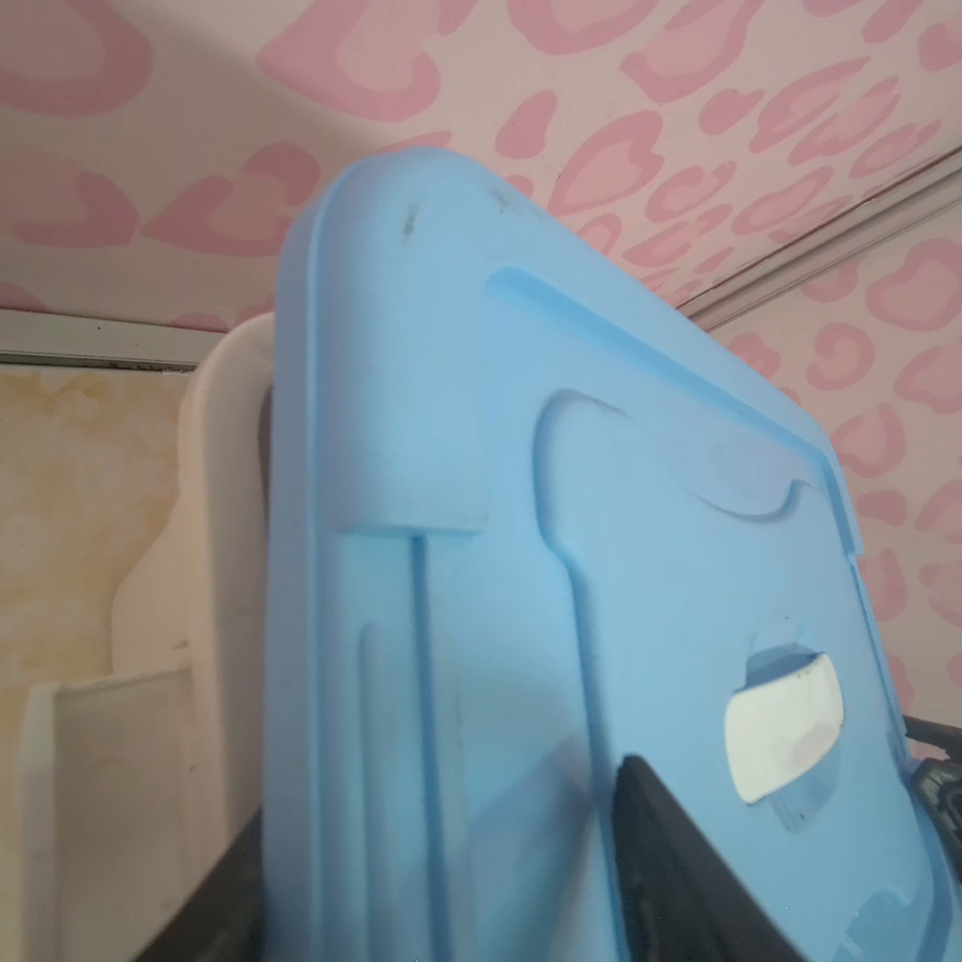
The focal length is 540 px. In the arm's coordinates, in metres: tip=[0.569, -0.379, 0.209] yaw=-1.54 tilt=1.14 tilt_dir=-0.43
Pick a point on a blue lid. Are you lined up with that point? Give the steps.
Blue lid: at (567, 549)
Where the gripper would land, going straight down: (458, 790)
Error right in the image ≈ 0.007 m
Error up in the image ≈ 0.038 m
Image right, in the arm's axes = (cos(yaw), sin(yaw)) = (cos(-1.54), sin(-1.54)) = (0.031, -1.000)
Image up, in the arm's axes = (-sin(yaw), cos(yaw)) = (1.000, 0.031)
Move = error right × image right + error up × image up = 0.007 × (0.031, -1.000) + 0.038 × (1.000, 0.031) = (0.038, -0.006) m
Goal = tip + move = (0.569, -0.379) + (0.038, -0.006) = (0.607, -0.385) m
Length of the move = √(0.038² + (-0.006)²) = 0.038 m
Lined up (within 0.02 m)? 0.038 ≥ 0.02, so no
